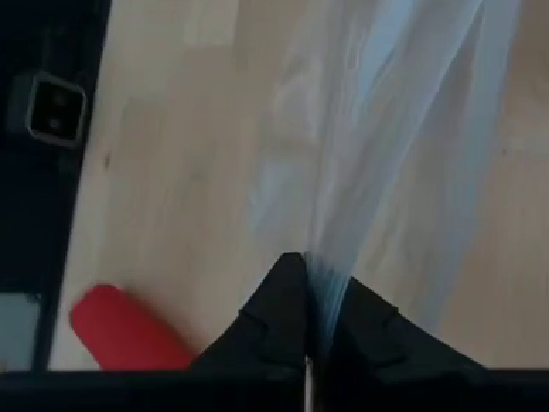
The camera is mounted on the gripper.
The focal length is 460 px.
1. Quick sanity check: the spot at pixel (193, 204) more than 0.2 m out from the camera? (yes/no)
yes
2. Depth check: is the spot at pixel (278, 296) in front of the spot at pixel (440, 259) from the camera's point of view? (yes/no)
yes
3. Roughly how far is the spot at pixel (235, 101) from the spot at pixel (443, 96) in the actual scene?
0.128 m
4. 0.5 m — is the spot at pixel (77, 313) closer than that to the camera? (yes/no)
yes
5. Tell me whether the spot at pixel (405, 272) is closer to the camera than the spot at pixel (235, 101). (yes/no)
yes
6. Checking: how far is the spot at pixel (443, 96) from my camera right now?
0.249 m
